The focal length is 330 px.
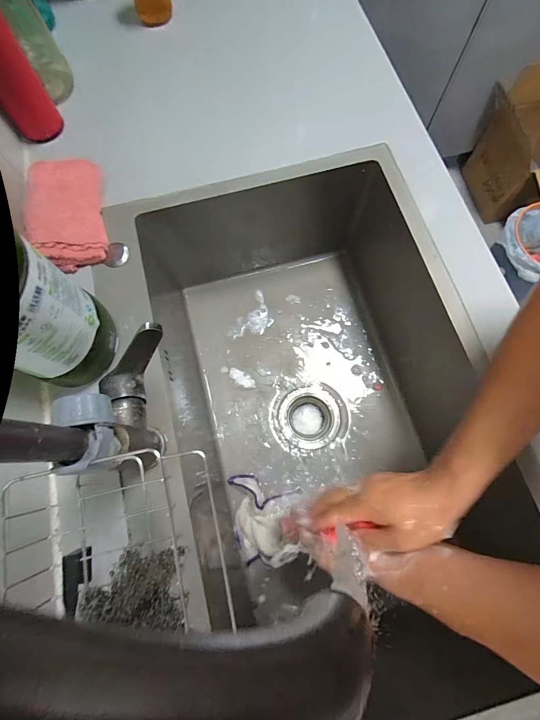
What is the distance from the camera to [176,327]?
2.064 ft

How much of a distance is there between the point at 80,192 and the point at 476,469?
57.1 cm

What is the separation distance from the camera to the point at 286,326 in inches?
25.14

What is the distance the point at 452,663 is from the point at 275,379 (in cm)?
42.5

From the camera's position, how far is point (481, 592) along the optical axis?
0.284 metres

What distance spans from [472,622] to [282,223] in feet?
1.840

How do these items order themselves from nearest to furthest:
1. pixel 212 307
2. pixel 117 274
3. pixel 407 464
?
pixel 117 274 → pixel 407 464 → pixel 212 307

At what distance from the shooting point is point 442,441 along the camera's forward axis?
0.539 m

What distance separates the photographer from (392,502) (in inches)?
13.22

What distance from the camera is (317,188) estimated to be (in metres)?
0.514

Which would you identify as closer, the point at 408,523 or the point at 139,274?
the point at 408,523

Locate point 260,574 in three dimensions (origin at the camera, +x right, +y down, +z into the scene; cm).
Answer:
(-1.4, 33.2, 51.4)

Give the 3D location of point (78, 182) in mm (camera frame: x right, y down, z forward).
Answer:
(-258, -240, 448)

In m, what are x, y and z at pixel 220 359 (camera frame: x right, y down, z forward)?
(-0.093, 0.000, 0.623)

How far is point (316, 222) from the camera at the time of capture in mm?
589

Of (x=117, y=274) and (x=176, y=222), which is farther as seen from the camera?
(x=176, y=222)

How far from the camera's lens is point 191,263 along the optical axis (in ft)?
1.952

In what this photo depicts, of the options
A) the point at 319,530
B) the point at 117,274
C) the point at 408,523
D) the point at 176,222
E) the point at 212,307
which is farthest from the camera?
the point at 212,307

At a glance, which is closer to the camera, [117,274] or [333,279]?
[117,274]

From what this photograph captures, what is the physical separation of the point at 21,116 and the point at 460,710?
0.863 metres

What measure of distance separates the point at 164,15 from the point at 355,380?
2.391 ft

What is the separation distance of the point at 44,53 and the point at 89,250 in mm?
382

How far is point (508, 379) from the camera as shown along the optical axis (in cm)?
30.8
